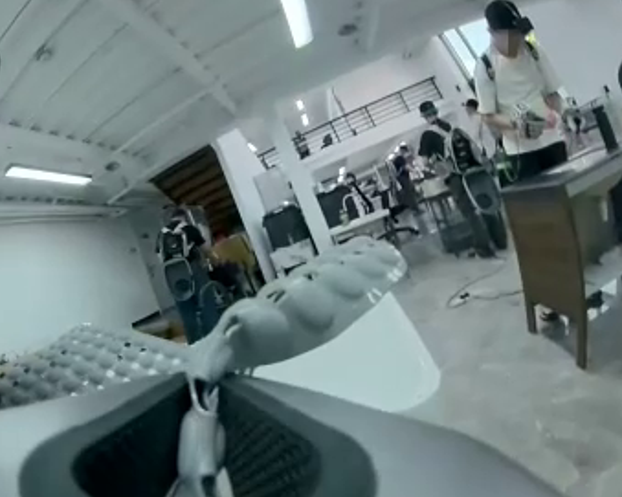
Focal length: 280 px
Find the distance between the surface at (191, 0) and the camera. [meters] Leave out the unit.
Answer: 1.86
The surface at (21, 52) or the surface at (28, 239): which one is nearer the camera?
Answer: surface at (21, 52)
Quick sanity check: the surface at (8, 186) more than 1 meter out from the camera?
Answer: yes
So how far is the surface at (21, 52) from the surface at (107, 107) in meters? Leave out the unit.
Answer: 1.46
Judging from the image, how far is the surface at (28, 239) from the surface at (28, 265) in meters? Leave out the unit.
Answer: 0.41
